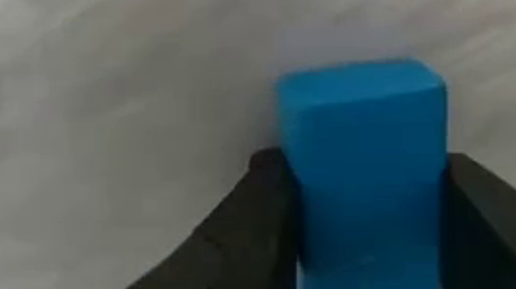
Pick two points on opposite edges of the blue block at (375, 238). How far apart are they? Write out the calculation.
True size ≈ 1.9 cm
Endpoints: (303, 238), (437, 238)
Size in the image = 437 - 303 = 134 px
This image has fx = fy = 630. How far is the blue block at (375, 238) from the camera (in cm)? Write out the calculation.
Distance from the camera = focal length · true size / size in the image = 630 · 1.9 / 134 = 8.9 cm
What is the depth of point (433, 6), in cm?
9.5
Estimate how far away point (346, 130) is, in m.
0.08
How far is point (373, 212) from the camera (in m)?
0.09
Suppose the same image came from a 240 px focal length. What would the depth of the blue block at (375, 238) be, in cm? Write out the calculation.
Distance from the camera = focal length · true size / size in the image = 240 · 1.9 / 134 = 3.4 cm
